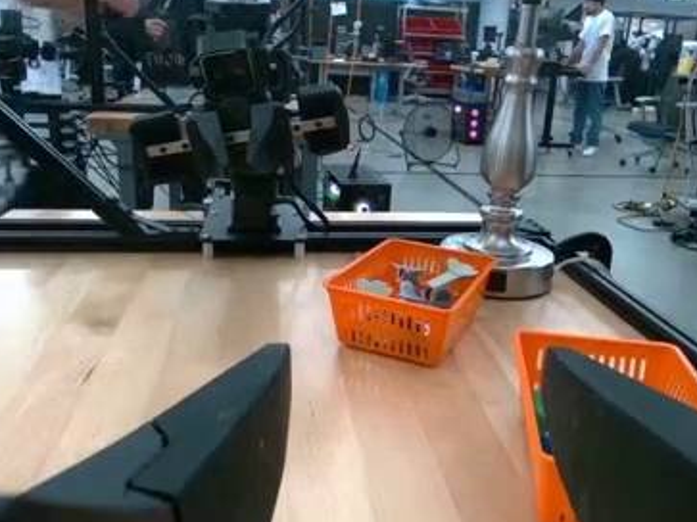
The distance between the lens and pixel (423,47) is 431 cm.
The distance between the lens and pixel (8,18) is 199 cm.
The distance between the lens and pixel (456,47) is 434 cm.
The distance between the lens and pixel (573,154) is 486 cm.
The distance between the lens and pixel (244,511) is 8 cm.
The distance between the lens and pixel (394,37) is 427 cm.
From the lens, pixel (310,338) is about 54 cm away.
